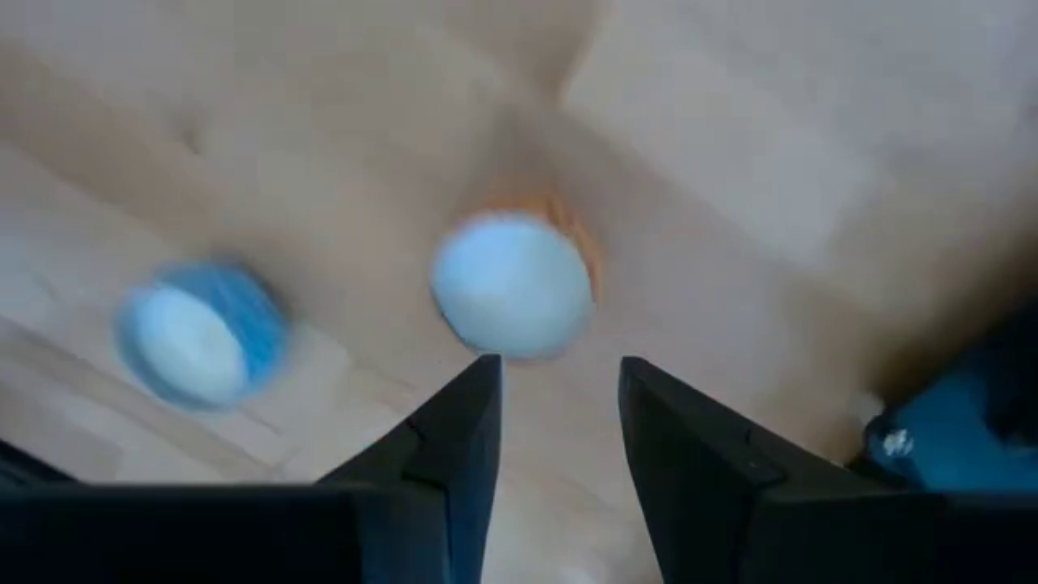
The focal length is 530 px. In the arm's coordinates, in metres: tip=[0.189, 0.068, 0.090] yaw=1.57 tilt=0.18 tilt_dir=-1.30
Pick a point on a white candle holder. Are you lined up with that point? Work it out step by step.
White candle holder: pixel (511, 286)
Spot straight below the gripper: (586, 260)
Error right in the image ~ -0.025 m
Error up in the image ~ -0.012 m
Image right, in the arm's axes = (cos(yaw), sin(yaw)) = (cos(1.57), sin(1.57)) = (0.001, 1.000)
Image up, in the arm's axes = (-sin(yaw), cos(yaw)) = (-1.000, 0.001)
Move = error right * image right + error up * image up = -0.025 * (0.001, 1.000) + (-0.012) * (-1.000, 0.001) = (0.012, -0.025) m
New position = tip + move = (0.189, 0.068) + (0.012, -0.025) = (0.201, 0.043) m
Length of the move = sqrt(0.012**2 + (-0.025)**2) = 0.028 m
Lined up (within 0.02 m)? 0.028 >= 0.02, so no
